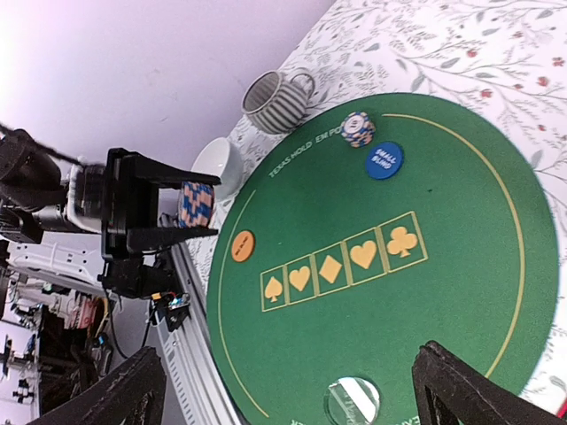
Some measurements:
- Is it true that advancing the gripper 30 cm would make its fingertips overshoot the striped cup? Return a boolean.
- False
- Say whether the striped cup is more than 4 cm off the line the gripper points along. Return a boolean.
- True
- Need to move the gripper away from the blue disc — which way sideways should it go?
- Left
